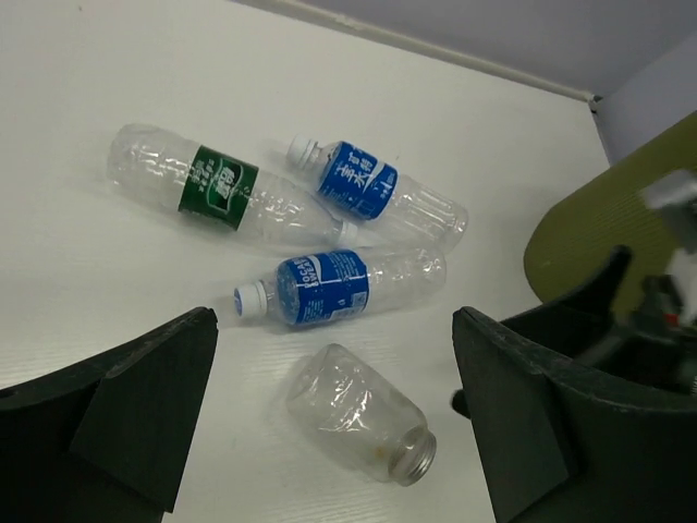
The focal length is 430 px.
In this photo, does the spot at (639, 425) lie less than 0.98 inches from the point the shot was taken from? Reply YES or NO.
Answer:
NO
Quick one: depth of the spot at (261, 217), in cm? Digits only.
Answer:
38
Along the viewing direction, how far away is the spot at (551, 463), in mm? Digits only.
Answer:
78
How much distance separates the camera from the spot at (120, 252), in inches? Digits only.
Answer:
14
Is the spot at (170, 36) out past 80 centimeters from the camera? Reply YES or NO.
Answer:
NO
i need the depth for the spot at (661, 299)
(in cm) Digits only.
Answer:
23
